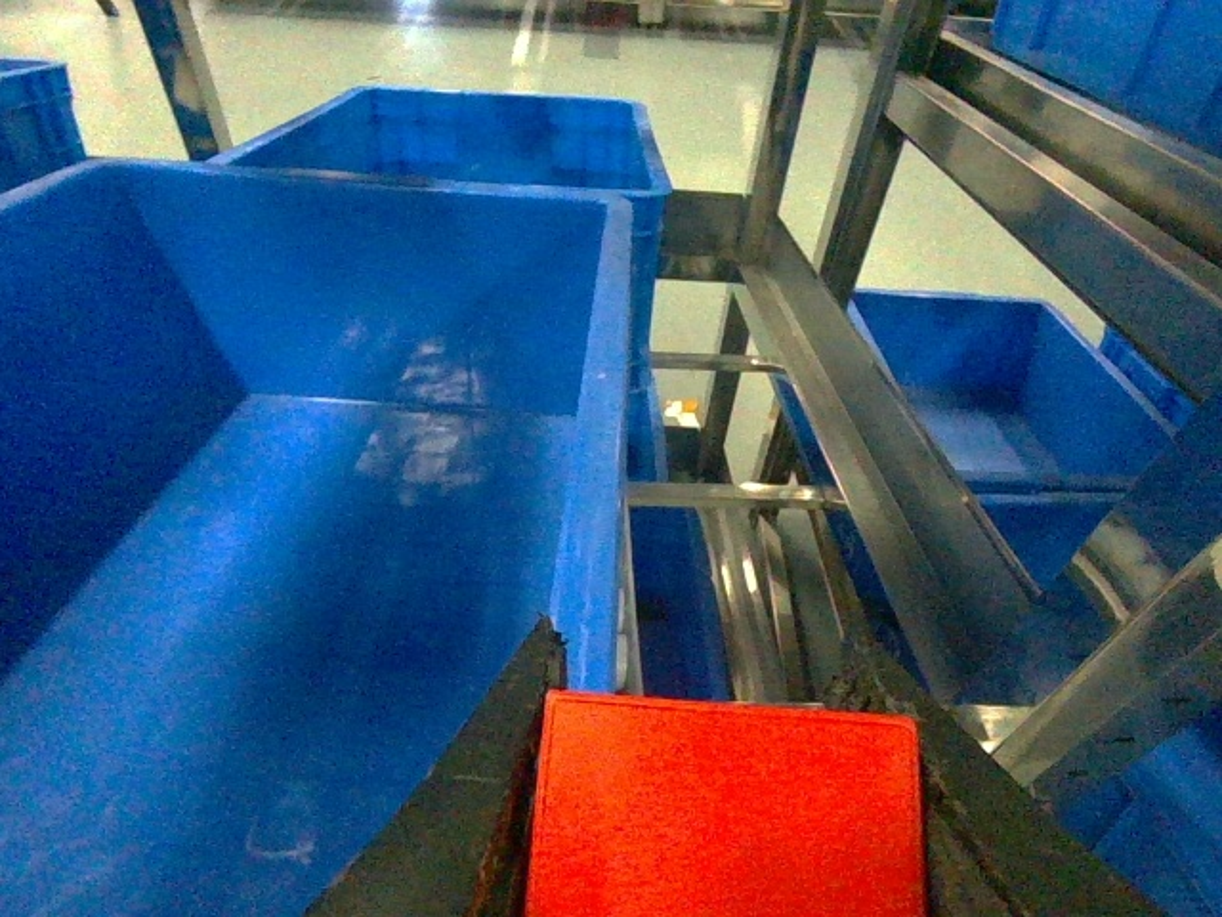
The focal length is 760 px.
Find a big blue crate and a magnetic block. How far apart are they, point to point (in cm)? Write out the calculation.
Big blue crate: at (289, 575), depth ≈ 44.7 cm
Magnetic block: at (726, 805), depth ≈ 6.8 cm
Difference in the image plane ≈ 21.2 cm
Depth difference = 44.7 − 6.8 = 37.9 cm
Distance = √(difference in the image plane² + depth difference²) = √(21.2² + 37.9²) = 43.4 cm
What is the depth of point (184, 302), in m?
0.55
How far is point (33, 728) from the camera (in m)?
0.36
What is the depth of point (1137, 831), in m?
0.57
